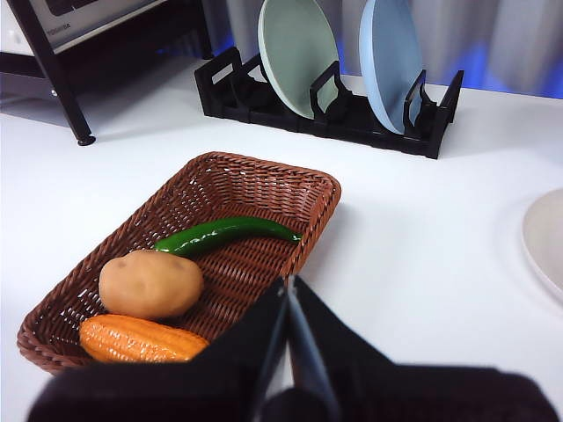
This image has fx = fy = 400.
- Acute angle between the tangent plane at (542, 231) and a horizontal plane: 29°
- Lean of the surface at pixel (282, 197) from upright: 17°
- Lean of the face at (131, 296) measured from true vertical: 50°
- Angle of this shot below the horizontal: 41°
